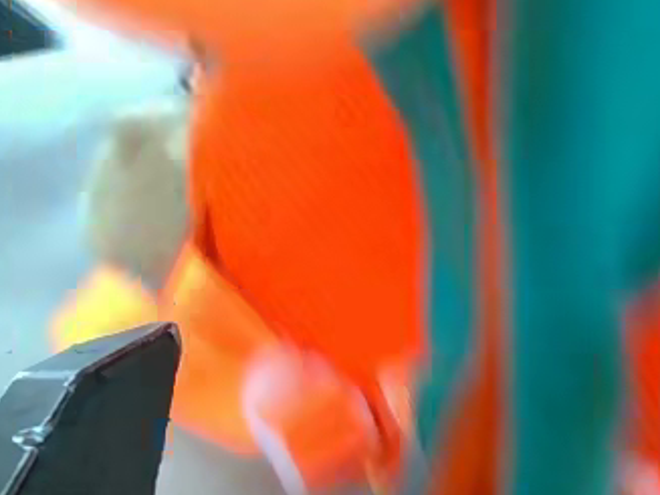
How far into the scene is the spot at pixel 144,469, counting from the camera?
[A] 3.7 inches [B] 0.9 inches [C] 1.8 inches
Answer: A
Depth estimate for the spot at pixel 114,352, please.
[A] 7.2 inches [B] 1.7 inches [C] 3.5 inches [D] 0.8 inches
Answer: C
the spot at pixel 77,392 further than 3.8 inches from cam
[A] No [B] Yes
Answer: A
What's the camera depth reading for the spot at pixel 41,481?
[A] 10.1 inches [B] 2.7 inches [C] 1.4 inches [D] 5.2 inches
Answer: B
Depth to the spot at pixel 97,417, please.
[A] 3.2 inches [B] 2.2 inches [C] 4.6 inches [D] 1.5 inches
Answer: A
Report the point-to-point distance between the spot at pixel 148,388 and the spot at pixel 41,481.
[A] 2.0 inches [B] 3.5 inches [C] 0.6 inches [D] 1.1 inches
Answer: D
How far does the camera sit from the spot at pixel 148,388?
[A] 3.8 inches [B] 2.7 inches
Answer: A
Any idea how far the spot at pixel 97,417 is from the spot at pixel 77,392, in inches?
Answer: 0.2 inches
